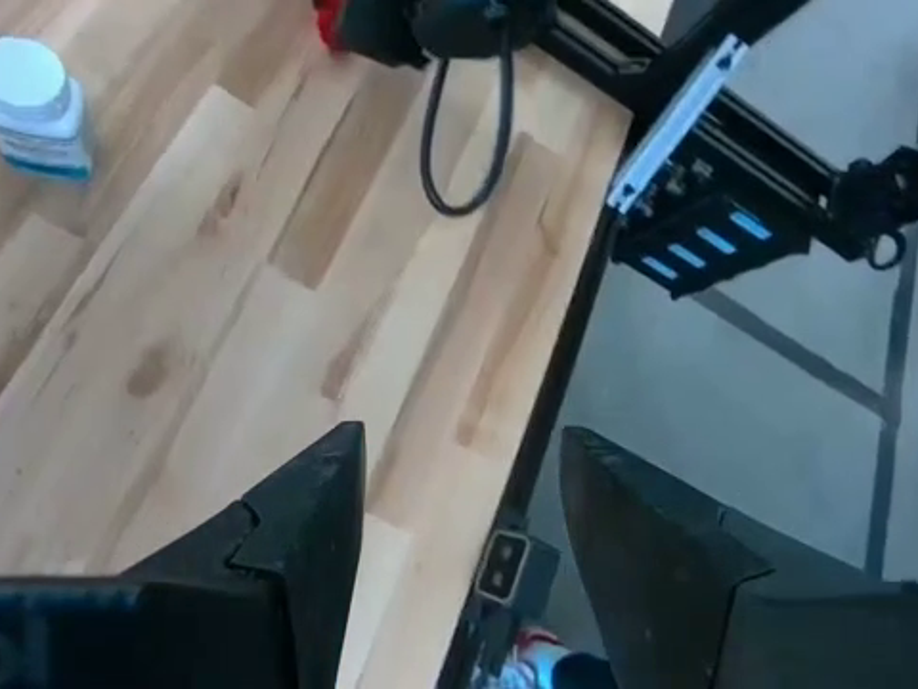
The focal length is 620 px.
What is the depth value of the white-capped bottle? 31.5 centimeters
Aligning with the white-capped bottle. Lateral correction? Vertical correction? left 20.9 centimeters; up 7.0 centimeters
